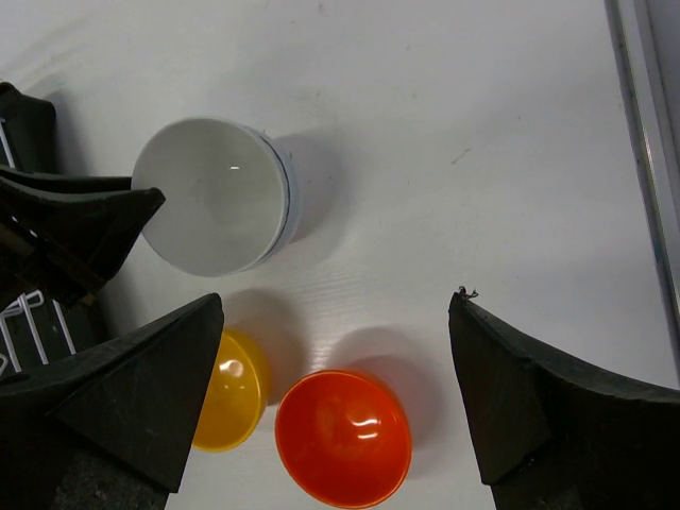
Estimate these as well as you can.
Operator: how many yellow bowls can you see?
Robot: There is one yellow bowl.
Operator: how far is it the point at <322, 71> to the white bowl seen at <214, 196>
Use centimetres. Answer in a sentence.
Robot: It's about 14.5 cm.
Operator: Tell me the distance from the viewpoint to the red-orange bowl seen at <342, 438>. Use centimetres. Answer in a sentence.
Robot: Its depth is about 35.8 cm.
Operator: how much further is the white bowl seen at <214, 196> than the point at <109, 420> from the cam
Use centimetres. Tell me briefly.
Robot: Just about 27.7 cm.
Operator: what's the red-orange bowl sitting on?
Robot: the white surface
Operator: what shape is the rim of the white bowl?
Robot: The rim is round.
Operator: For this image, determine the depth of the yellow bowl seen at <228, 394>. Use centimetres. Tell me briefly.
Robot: Approximately 39.3 cm.
